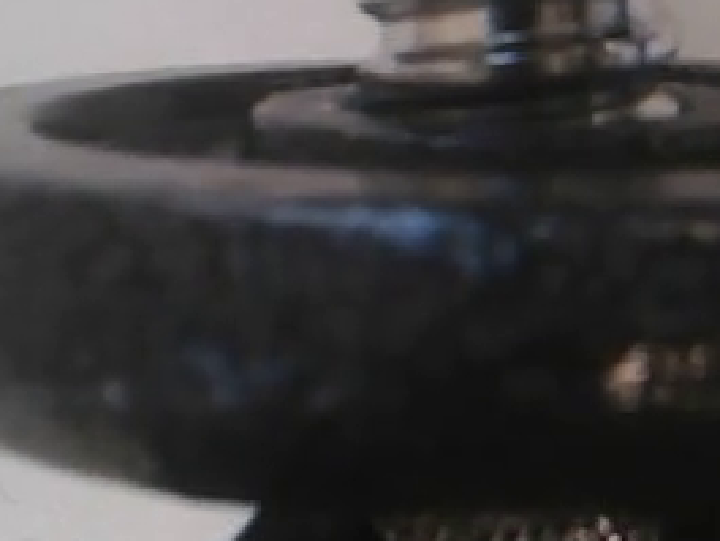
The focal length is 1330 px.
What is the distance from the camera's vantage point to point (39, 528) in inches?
6.58

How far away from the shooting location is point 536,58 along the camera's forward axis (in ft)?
0.264

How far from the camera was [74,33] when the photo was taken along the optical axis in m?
0.166

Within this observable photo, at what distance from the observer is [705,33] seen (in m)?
0.174

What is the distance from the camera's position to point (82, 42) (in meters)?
0.166

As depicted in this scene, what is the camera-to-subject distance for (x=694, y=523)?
0.093 meters

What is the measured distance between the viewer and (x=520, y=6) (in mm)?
81

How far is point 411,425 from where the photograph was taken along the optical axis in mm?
64
